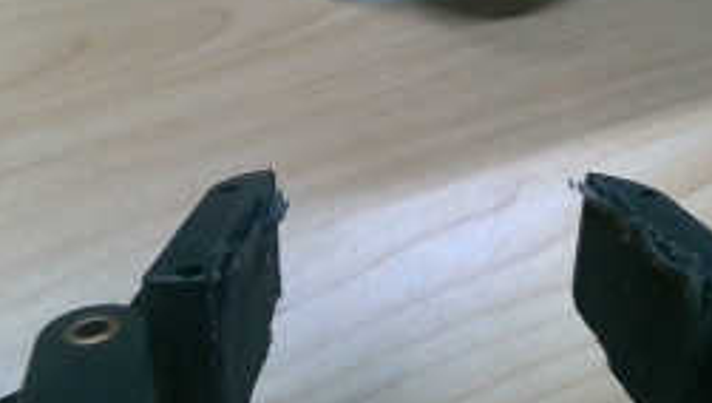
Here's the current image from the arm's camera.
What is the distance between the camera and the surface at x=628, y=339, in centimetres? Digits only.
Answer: 8.4
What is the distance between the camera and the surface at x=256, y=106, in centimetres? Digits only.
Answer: 17.6
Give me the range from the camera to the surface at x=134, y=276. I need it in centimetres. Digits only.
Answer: 14.4
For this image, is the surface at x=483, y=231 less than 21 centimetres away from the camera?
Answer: yes
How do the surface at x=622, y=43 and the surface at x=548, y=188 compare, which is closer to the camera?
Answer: surface at x=548, y=188
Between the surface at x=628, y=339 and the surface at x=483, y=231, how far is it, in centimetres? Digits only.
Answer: 7.8
